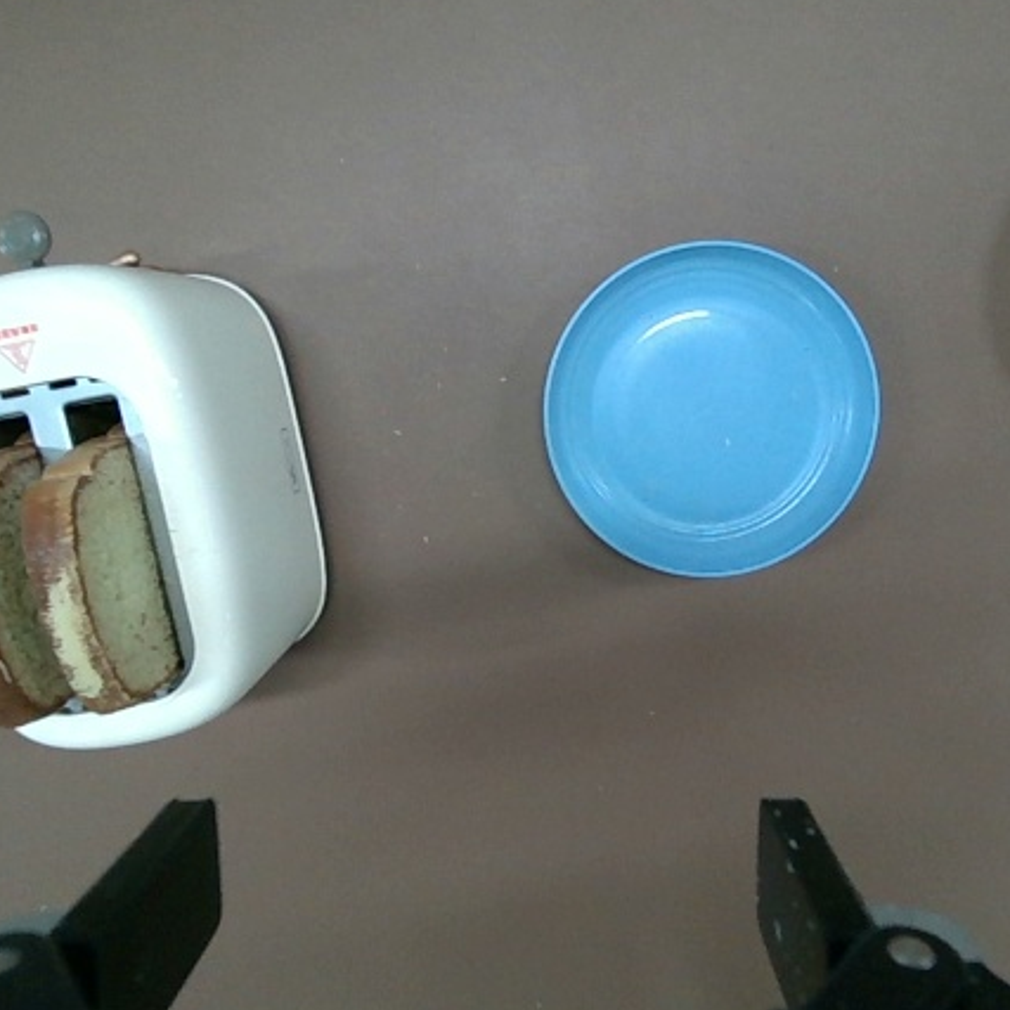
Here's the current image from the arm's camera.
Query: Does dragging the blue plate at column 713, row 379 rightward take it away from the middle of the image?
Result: Yes.
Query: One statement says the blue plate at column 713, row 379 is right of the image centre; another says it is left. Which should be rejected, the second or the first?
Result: The second.
